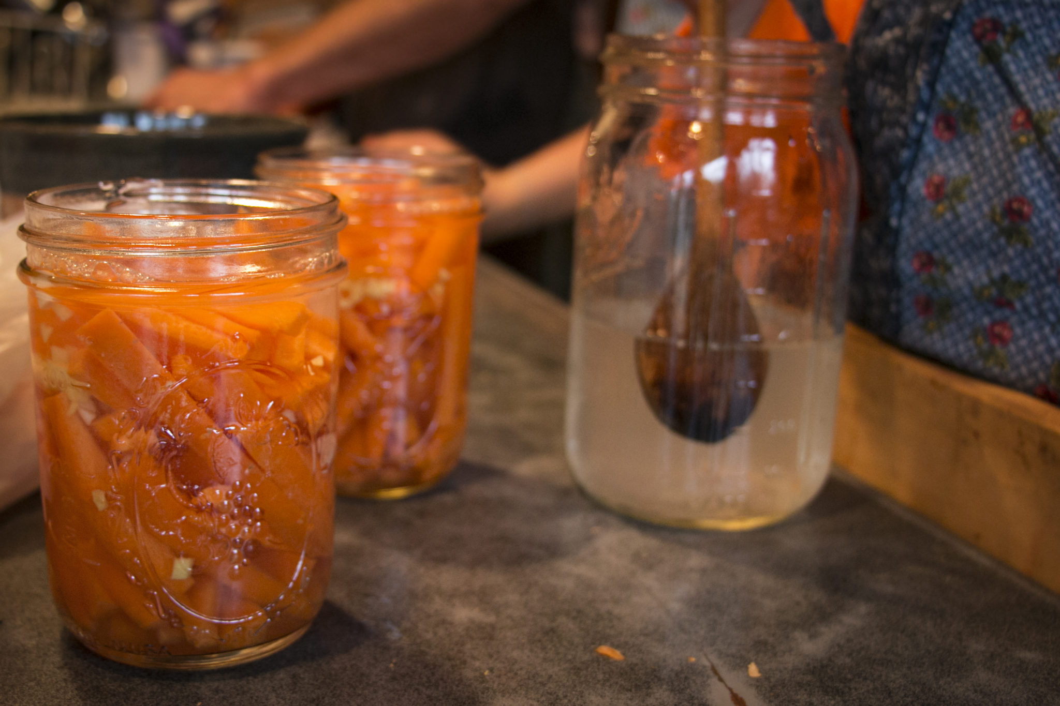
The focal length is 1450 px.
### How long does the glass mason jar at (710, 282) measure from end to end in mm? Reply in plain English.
around 160 millimetres

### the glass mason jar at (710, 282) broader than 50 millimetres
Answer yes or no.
Yes.

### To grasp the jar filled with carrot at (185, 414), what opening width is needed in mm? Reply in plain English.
I'd say 78 millimetres.

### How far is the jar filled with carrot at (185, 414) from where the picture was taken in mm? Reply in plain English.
That's 383 millimetres.

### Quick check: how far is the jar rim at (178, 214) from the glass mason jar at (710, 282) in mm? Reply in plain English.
About 170 millimetres apart.

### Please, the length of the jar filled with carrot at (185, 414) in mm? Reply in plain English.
131 millimetres, roughly.

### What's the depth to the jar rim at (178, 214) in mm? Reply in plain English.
Roughly 413 millimetres.

